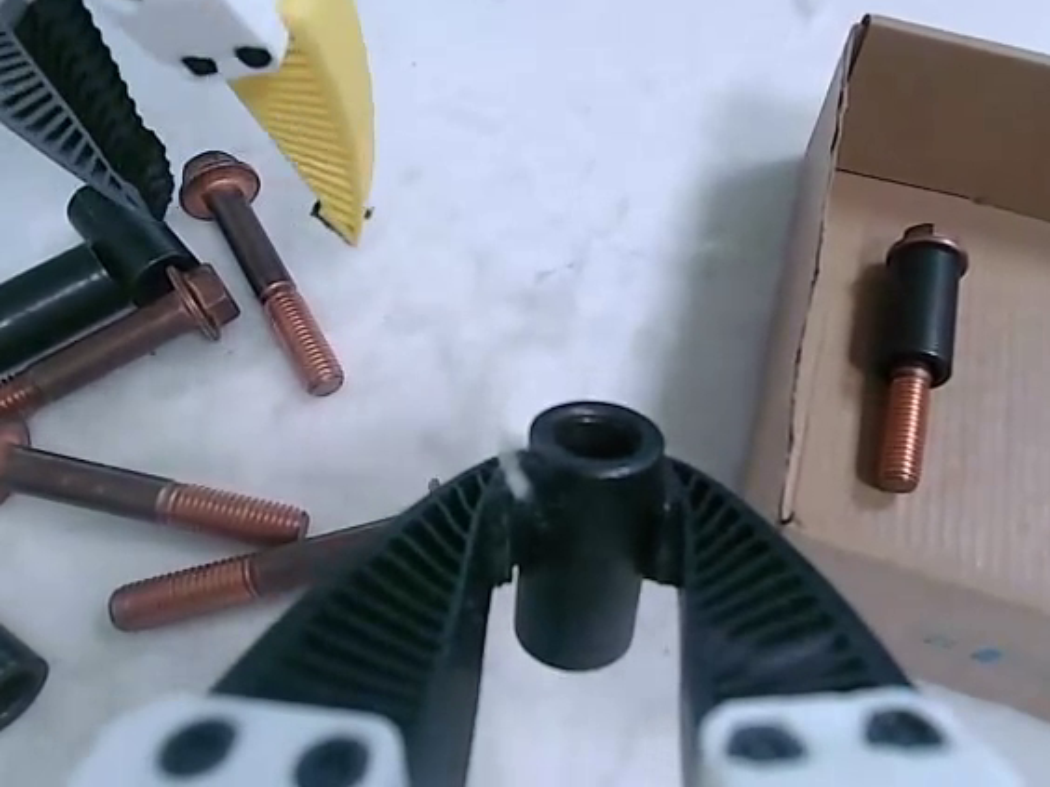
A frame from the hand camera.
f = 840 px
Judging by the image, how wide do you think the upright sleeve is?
0.8 in or so.
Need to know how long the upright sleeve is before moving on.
Roughly 1.6 in at its longest.
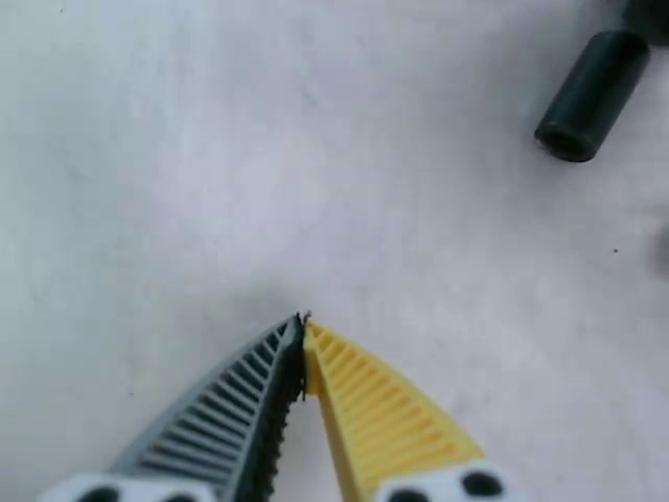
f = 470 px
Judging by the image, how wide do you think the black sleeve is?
0.7 in or so.
